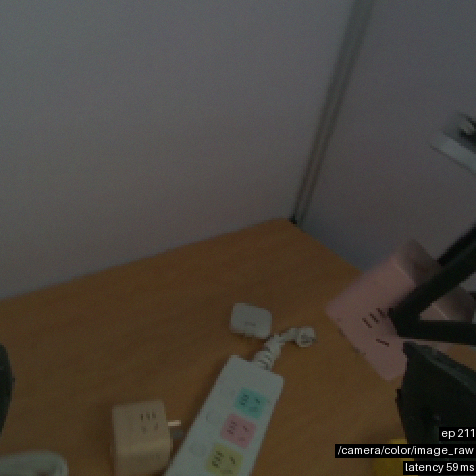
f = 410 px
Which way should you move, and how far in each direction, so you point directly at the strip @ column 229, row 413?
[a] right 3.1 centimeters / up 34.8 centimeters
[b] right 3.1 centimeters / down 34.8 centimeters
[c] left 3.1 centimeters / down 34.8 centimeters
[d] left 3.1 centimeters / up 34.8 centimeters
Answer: [b] right 3.1 centimeters / down 34.8 centimeters
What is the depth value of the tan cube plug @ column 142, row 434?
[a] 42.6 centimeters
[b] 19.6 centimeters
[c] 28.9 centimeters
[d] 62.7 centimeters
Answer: [a] 42.6 centimeters
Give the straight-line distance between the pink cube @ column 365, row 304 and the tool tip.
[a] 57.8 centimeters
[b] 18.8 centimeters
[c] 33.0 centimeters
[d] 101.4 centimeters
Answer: [b] 18.8 centimeters
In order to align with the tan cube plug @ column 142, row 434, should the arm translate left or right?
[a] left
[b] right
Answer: [a] left
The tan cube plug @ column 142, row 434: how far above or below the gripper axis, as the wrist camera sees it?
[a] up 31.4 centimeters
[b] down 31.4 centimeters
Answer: [b] down 31.4 centimeters
